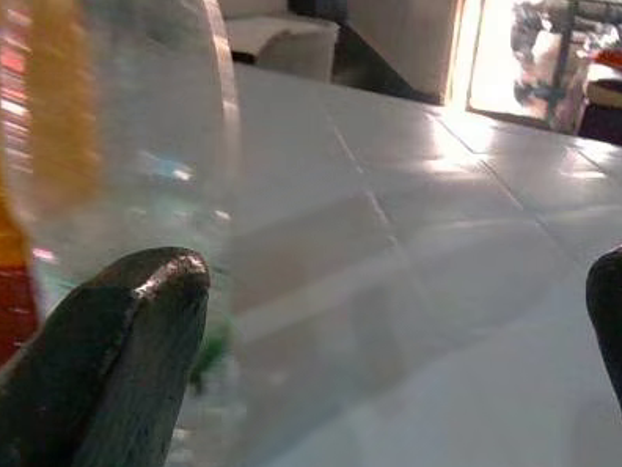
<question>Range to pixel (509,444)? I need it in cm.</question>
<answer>Looks like 24.6 cm.</answer>
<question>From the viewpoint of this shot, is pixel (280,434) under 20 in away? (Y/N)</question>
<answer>Y.</answer>
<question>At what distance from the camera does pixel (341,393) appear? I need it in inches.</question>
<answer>10.6 in or so.</answer>
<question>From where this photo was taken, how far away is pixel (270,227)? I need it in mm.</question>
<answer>About 399 mm from the camera.</answer>
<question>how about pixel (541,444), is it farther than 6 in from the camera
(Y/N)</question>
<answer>Y.</answer>
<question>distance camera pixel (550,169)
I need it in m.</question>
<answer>Depth: 0.514 m.</answer>
